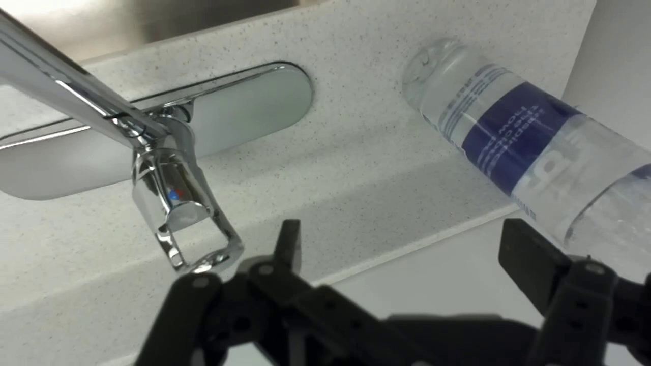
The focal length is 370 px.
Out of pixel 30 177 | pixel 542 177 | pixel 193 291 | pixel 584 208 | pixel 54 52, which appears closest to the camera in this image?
pixel 193 291

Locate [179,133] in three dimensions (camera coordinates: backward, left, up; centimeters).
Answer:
(-28.2, 11.1, 3.8)

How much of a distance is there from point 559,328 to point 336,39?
0.281 m

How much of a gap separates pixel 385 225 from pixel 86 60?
291 mm

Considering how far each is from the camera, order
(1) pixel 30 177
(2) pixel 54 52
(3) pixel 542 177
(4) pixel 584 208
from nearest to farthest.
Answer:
(2) pixel 54 52 → (4) pixel 584 208 → (3) pixel 542 177 → (1) pixel 30 177

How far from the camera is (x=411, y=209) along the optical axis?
0.396 metres

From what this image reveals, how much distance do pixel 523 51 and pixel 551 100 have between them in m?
0.139

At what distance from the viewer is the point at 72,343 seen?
13.29 inches

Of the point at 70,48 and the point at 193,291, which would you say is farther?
the point at 70,48

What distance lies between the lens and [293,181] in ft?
1.293

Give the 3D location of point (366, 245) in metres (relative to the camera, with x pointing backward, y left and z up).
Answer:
(-0.370, -0.039, -0.061)

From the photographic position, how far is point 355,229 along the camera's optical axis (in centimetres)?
38.6

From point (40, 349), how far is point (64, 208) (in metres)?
0.132

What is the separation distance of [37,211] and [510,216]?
17.42 inches

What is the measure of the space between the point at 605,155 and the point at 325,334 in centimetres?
22.6

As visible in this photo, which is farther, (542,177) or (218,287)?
(542,177)

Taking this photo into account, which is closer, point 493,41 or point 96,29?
point 96,29

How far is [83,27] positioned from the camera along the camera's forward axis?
0.255 meters

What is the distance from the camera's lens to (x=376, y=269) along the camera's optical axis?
0.361 metres

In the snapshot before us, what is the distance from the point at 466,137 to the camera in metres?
0.308

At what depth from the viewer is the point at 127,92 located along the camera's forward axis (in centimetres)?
28.2

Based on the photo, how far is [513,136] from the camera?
10.99 inches

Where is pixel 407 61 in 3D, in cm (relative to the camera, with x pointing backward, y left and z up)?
(-35.0, -7.6, 11.5)
